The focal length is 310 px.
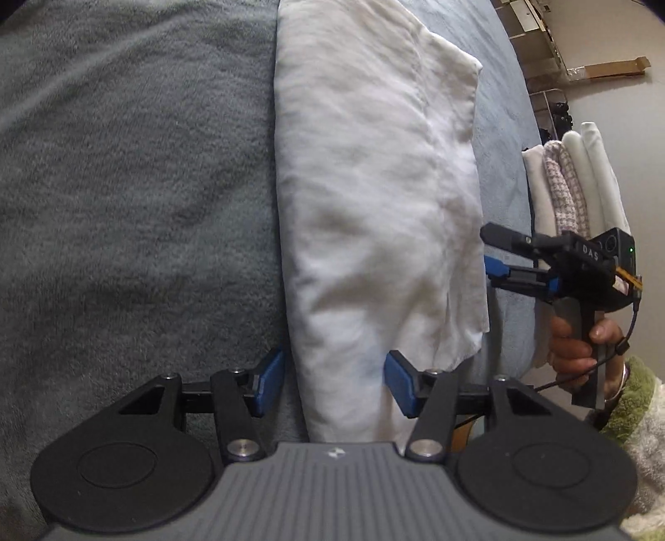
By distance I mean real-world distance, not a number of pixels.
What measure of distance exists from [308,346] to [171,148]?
0.358 feet

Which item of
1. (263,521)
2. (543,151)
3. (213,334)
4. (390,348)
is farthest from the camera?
(543,151)

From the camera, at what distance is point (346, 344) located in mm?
145

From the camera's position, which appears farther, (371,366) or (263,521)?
(371,366)

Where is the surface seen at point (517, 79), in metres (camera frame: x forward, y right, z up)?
(0.646, 0.544, 0.618)

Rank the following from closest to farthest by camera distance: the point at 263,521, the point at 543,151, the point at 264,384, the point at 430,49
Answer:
the point at 263,521, the point at 264,384, the point at 430,49, the point at 543,151

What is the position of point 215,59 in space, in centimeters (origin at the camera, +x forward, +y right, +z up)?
(12.1, -6.3, 11.9)

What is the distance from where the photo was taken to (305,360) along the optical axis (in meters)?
0.140

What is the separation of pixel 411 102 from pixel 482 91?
34.1cm

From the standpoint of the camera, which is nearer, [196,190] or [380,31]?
[196,190]

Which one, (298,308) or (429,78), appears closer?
(298,308)

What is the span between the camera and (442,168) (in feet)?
0.627

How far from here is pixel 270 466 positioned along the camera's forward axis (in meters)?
0.056

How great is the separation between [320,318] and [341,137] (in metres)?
0.088

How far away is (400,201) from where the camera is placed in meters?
0.161

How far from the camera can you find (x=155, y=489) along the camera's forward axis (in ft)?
0.143

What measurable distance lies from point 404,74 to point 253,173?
0.428 ft

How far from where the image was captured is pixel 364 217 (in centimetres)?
14.6

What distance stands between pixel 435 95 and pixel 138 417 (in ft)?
0.907

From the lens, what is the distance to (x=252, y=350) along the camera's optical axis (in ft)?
0.466

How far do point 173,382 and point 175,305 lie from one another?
0.041m

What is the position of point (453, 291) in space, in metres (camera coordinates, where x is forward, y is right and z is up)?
(0.220, 0.089, -0.003)

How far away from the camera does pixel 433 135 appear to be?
0.629 feet
